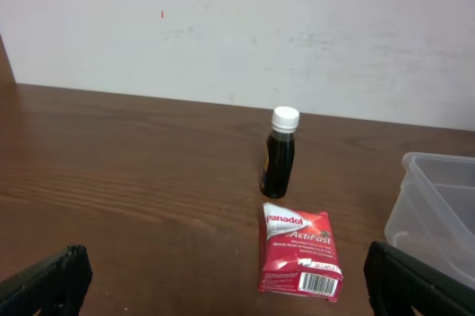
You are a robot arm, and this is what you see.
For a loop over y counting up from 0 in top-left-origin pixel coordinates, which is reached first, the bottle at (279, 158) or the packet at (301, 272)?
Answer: The bottle
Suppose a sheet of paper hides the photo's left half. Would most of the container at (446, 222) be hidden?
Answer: No
